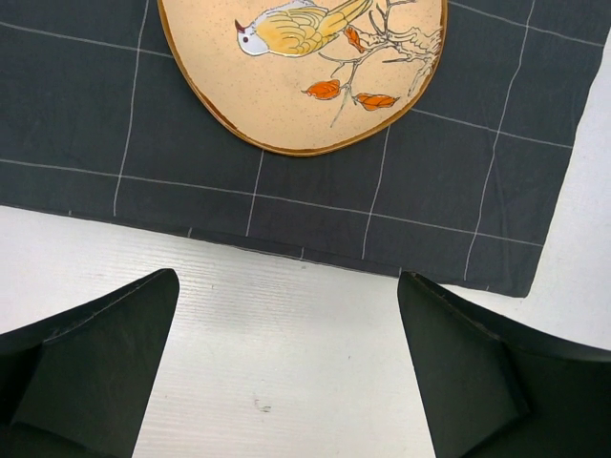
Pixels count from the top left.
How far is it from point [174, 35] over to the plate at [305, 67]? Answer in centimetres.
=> About 9.2 cm.
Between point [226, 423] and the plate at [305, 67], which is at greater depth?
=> Point [226, 423] is further.
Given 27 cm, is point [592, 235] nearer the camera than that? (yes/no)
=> no
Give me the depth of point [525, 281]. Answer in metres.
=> 0.339 m or so.
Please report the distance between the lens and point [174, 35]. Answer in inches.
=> Looks like 9.5 in.
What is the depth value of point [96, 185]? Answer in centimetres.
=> Maybe 26.7 cm.
